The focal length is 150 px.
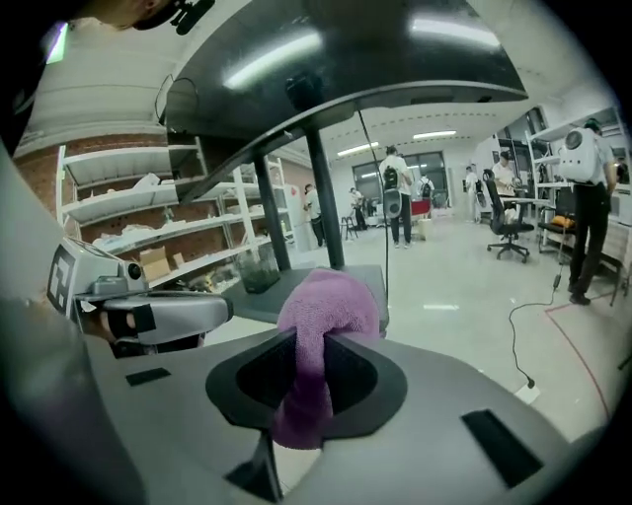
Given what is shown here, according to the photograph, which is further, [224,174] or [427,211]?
[427,211]

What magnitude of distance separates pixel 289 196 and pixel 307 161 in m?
2.17

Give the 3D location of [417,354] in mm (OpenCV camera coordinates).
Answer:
(56, 54, 61)

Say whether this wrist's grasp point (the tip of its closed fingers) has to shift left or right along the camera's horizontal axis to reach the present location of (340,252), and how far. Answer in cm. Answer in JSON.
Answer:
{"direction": "right", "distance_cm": 9.2}

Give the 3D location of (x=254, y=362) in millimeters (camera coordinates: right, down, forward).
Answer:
(-29, 54, 62)

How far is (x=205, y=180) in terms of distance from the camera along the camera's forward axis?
437mm

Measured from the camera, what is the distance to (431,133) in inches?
107.04

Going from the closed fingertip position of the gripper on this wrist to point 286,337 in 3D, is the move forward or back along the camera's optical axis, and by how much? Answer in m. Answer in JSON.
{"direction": "back", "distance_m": 0.019}

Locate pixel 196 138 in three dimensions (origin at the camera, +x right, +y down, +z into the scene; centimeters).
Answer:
(-42.8, -42.4, 38.0)

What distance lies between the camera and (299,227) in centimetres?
305.8

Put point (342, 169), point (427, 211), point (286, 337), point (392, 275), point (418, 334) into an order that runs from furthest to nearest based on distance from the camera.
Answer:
point (342, 169), point (427, 211), point (392, 275), point (418, 334), point (286, 337)

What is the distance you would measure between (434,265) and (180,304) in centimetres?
214.9

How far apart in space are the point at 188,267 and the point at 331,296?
5.648ft

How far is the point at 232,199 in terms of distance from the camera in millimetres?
2339

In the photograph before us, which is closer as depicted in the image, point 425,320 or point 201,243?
point 425,320

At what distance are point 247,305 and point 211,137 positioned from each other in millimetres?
531

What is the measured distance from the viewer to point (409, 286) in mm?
1298

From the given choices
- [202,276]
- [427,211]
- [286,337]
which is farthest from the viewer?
[427,211]

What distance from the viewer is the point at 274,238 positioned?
0.51 m

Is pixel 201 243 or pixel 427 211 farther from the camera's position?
pixel 427 211

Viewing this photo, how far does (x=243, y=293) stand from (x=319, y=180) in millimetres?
404

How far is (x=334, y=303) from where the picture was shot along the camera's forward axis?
0.329 ft

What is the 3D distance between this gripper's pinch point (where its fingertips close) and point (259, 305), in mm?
274

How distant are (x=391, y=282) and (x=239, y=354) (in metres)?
1.66

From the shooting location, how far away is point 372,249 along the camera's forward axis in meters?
2.79

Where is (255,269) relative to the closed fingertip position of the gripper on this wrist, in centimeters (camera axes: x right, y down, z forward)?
(-14.4, -1.1, 27.0)

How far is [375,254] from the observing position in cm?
241.5
